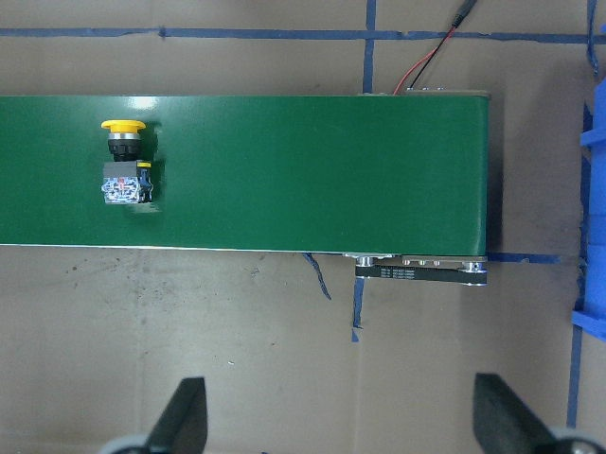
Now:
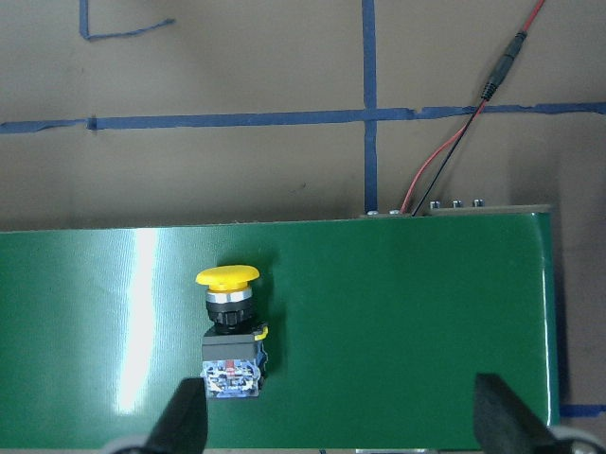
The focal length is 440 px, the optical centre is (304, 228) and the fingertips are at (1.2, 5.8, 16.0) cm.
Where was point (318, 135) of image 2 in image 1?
[330, 48]
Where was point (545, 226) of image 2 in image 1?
[485, 106]
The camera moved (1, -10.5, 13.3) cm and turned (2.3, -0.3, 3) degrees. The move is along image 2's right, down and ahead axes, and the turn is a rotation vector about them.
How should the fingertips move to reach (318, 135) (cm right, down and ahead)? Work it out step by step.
In image 1: (330, 48)
Lens distortion: small
With the camera's turn undone = (330, 48) rotated by (-2.3, 0.3, -3) degrees = (323, 67)
Disparity in y = 67 - 135 = -68 px
Pixels from centre = 67 - 228 = -161 px
Depth = (focal length · move down - pixels from centre · move ahead) / disparity = (440 · (-10.5) - (-161) · 13.3) / (-68) = (-4620 - (-2141.3)) / (-68) = -2478.7 / (-68) = 36.5 cm
Right of the camera = (x - centre x) · depth / focal length = (318 - 304) · 36.5 / 440 = 1.2 cm
Down from the camera = (y - centre y) · depth / focal length = (135 - 228) · 36.5 / 440 = -7.7 cm
From the fingertips = (right, down, depth) - fingertips = (1.2, -7.7, 36.5) - (1.2, 5.8, 16.0) = (0.0, -13.5, 20.5) cm
Would closing now pinch that exact spot? no
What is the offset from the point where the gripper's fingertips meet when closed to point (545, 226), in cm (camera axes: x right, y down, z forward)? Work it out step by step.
In image 1: (485, 106)
Lens distortion: small
With the camera's turn undone = (485, 106) rotated by (-2.3, 0.3, -3) degrees = (480, 115)
Disparity in y = 115 - 226 = -111 px
Pixels from centre = 115 - 228 = -113 px
Depth = (focal length · move down - pixels from centre · move ahead) / disparity = (440 · (-10.5) - (-113) · 13.3) / (-111) = (-4620 - (-1502.9)) / (-111) = -3117.1 / (-111) = 28.1 cm
Right of the camera = (x - centre x) · depth / focal length = (545 - 304) · 28.1 / 440 = 15.4 cm
Down from the camera = (y - centre y) · depth / focal length = (226 - 228) · 28.1 / 440 = -0.1 cm
From the fingertips = (right, down, depth) - fingertips = (15.4, -0.1, 28.1) - (1.2, 5.8, 16.0) = (14.2, -5.9, 12.1) cm
Would closing now pinch that exact spot? no
